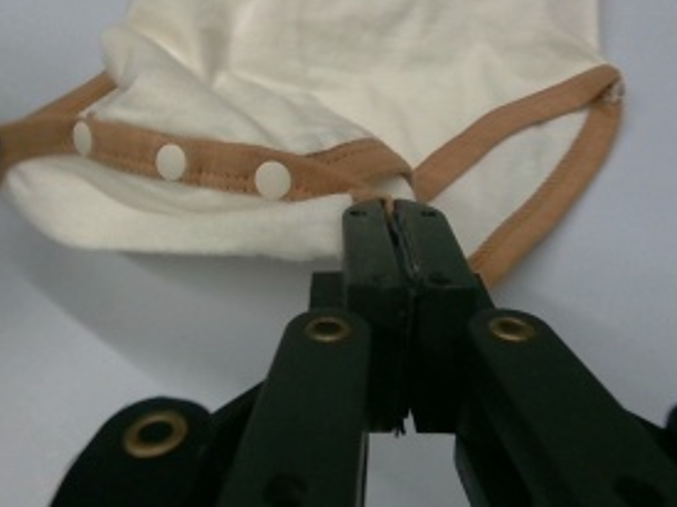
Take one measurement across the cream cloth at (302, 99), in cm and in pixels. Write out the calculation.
Real span ~ 21.5 cm
Endpoints: (60, 99), (616, 99)
Span in pixels = 616 - 60 = 556 px
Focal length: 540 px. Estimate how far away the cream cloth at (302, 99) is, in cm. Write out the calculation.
Depth = focal length * real span / span in pixels = 540 * 21.5 / 556 = 20.9 cm
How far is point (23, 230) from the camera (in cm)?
19.0
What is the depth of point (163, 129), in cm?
14.4
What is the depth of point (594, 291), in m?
0.152
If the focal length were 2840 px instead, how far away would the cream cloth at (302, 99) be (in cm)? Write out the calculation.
Depth = focal length * real span / span in pixels = 2840 * 21.5 / 556 = 109.8 cm
